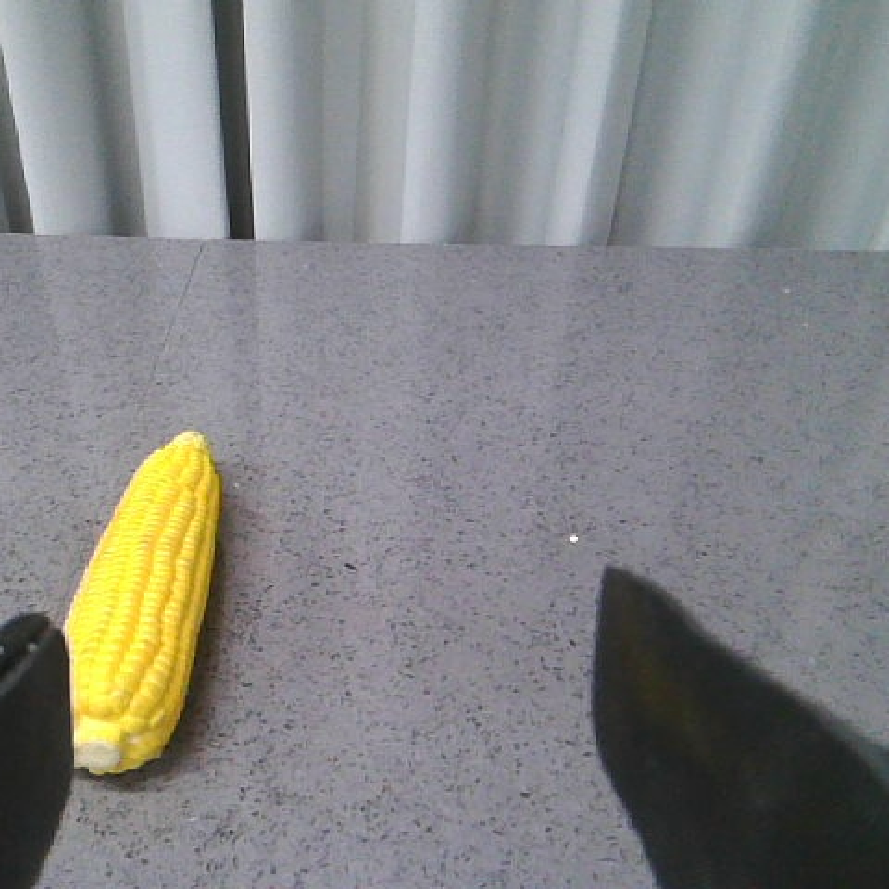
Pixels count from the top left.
**How should I move, left or right, to get my gripper in line with the corn?**
left

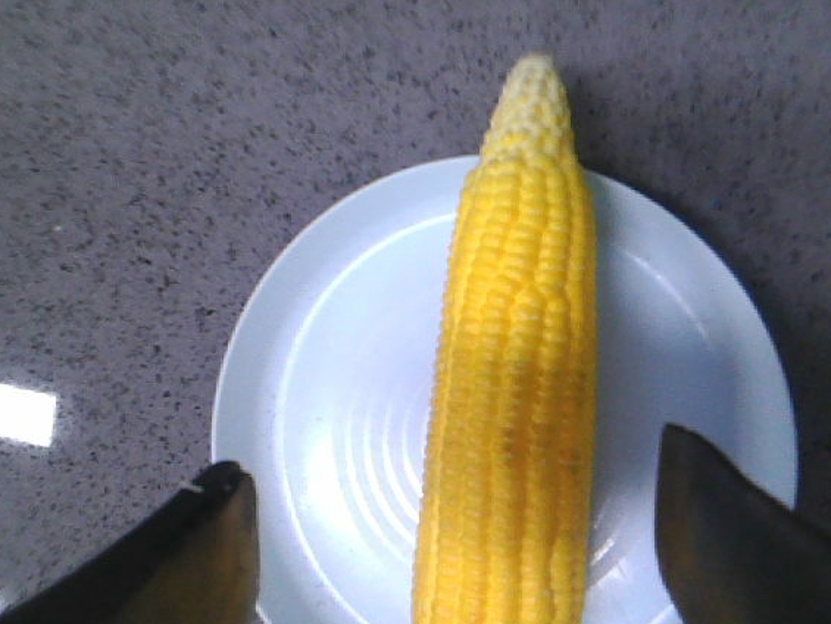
**How should I move, left or right, to get my gripper in line with the plate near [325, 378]?**
left

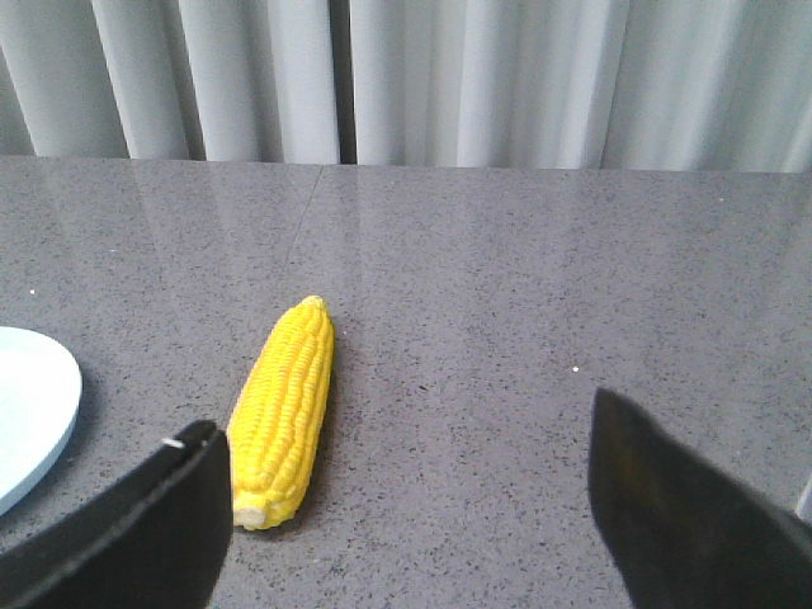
**How should I move, left or right, to get my gripper in line with the plate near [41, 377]?**
left

